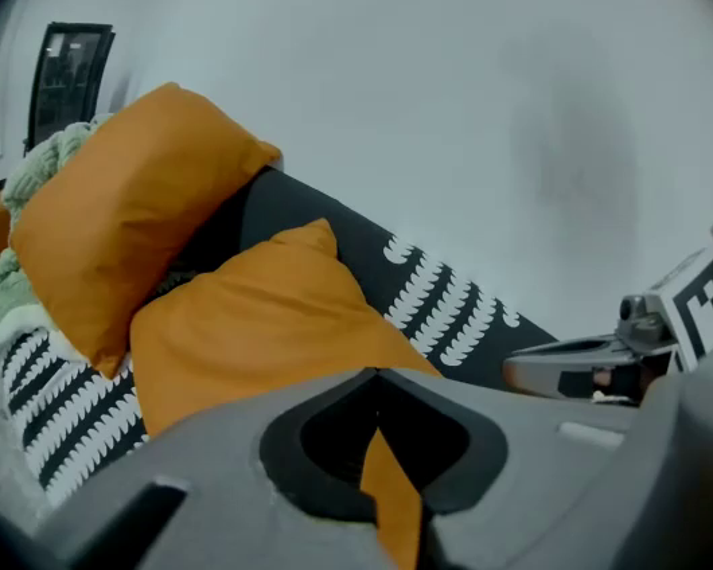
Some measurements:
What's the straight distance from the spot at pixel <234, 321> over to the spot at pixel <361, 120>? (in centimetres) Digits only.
40.9
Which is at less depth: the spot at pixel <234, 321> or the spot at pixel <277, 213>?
spot at pixel <234, 321>
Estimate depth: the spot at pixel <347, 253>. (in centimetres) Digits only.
35.9
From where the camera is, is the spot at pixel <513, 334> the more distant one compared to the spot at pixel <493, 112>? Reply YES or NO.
YES.
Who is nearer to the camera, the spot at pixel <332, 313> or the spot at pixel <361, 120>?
spot at pixel <332, 313>
